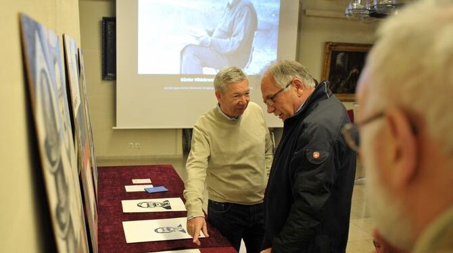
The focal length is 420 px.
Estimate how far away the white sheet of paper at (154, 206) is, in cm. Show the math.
Edges: (122, 206), (184, 204)
True span ~ 35.3 cm
Apparent span = sqrt((184 - 122)**2 + (206 - 204)**2) = 62 px
Distance from the camera = focal length * true span / apparent span = 420 * 35.3 / 62 = 239.1 cm
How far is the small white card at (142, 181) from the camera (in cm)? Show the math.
Edges: (131, 181), (151, 181)
True span ~ 13.4 cm
Apparent span = 151 - 131 = 20 px
Distance from the camera = focal length * true span / apparent span = 420 * 13.4 / 20 = 281.4 cm
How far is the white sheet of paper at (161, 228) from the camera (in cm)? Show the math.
Edges: (123, 232), (186, 228)
True span ~ 30.6 cm
Apparent span = sqrt((186 - 123)**2 + (232 - 228)**2) = 63 px
Distance from the camera = focal length * true span / apparent span = 420 * 30.6 / 63 = 204.0 cm
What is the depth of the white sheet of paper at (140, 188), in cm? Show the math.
Edges: (124, 187), (153, 186)
True span ~ 18.7 cm
Apparent span = sqrt((153 - 124)**2 + (187 - 186)**2) = 29 px
Distance from the camera = focal length * true span / apparent span = 420 * 18.7 / 29 = 270.8 cm
